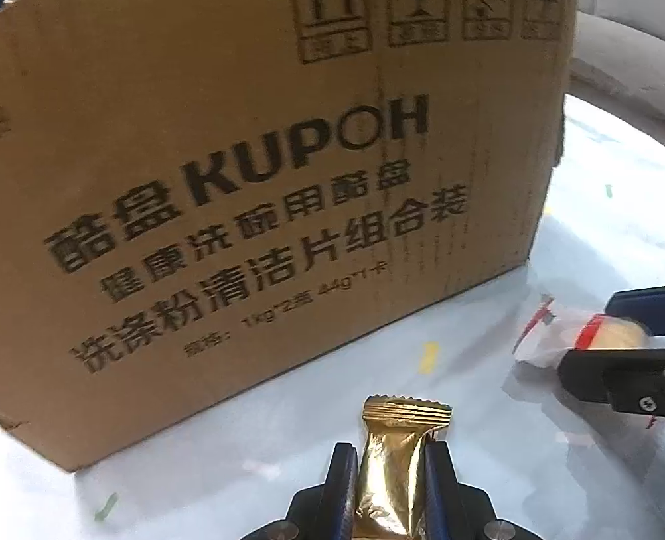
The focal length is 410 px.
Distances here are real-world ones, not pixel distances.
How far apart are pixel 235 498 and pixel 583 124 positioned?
0.36 metres

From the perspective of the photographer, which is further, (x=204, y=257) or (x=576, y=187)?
(x=576, y=187)

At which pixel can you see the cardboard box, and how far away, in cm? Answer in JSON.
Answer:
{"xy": [234, 180], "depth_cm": 9.7}

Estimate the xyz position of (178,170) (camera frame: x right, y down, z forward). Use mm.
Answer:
(-36, -24, 89)

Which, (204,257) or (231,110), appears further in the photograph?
(204,257)

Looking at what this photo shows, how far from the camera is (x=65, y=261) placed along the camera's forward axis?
0.288 feet

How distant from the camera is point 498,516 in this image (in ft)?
0.33

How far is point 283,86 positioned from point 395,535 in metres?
0.12

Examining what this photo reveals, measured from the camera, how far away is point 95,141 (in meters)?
0.08

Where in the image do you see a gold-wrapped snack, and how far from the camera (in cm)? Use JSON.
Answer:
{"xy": [390, 485], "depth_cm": 10.4}

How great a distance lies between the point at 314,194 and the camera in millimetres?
109

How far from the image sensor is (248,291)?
120mm

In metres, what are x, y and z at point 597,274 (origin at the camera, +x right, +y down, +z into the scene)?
(0.126, -0.003, 0.167)

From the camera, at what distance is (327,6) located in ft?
0.26

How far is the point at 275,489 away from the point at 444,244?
0.342 feet

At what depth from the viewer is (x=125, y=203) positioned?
0.09 metres

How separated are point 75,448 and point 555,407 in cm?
18.3

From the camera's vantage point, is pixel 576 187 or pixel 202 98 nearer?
pixel 202 98

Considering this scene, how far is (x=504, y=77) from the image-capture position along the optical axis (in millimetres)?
105
